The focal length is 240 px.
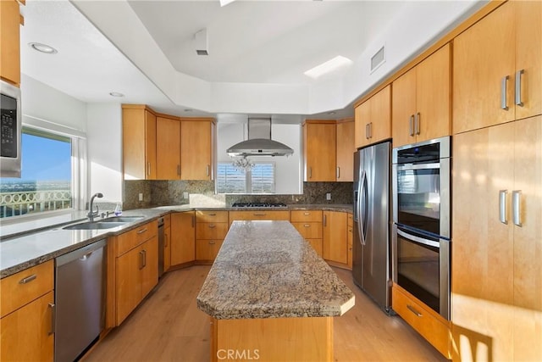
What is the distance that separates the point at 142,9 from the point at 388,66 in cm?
220

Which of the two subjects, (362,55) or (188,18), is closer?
(188,18)

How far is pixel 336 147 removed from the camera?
155 inches

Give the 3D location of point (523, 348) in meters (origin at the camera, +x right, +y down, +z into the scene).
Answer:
(1.23, 0.81, 1.17)

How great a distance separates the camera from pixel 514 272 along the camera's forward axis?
121 centimetres

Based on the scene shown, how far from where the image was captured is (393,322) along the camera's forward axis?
2.25 meters

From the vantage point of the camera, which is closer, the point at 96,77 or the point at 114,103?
the point at 96,77

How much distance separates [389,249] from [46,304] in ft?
8.47

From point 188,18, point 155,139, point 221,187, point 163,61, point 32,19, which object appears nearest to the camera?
point 32,19

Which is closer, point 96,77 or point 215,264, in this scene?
point 215,264

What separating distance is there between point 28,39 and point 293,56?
2295 mm

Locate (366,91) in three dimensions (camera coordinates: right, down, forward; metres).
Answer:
(1.06, -1.00, 2.68)

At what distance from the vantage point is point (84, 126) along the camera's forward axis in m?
2.98

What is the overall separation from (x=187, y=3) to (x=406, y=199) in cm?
245

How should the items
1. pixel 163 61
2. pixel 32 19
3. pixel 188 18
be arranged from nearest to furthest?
1. pixel 32 19
2. pixel 188 18
3. pixel 163 61

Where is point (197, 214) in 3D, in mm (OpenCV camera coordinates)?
(-1096, 494, 3604)

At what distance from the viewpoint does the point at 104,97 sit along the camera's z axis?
2859 mm

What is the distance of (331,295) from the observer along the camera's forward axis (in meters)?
0.86

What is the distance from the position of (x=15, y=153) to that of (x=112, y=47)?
101 centimetres

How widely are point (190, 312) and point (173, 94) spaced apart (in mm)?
2503

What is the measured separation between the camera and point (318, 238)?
3.69 m

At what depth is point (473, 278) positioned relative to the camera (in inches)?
56.9

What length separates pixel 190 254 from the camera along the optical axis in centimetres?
360
